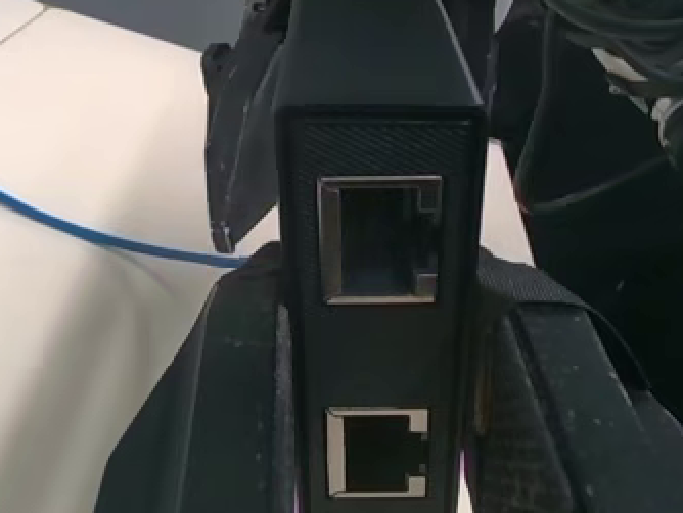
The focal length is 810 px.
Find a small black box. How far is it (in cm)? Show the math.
Position in the image: (377, 262)
Endpoints: (285, 256), (475, 256)
Span in the image = 475 - 285 = 190 px
Actual span ≈ 1.9 cm
Distance from the camera = focal length × actual span / span in the image = 810 × 1.9 / 190 = 8.1 cm
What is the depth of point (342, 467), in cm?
9.3
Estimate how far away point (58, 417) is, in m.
0.302
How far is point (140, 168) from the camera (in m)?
0.466
